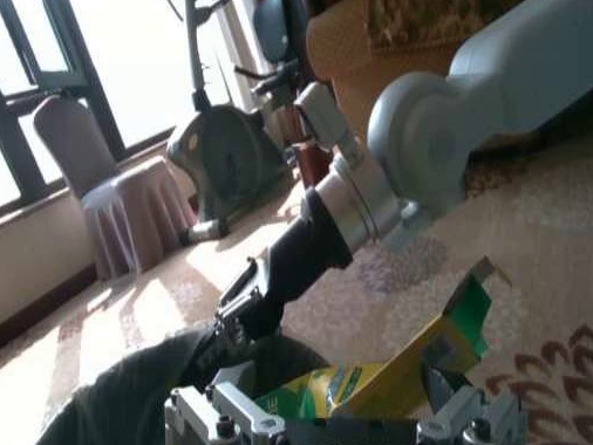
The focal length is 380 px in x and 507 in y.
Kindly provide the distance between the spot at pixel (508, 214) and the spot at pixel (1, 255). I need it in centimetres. 255 cm.
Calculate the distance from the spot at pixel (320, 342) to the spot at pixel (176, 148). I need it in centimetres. 153 cm.
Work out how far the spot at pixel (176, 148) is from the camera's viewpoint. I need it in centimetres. 223 cm.
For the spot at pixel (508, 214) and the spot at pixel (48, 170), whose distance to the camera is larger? The spot at pixel (48, 170).
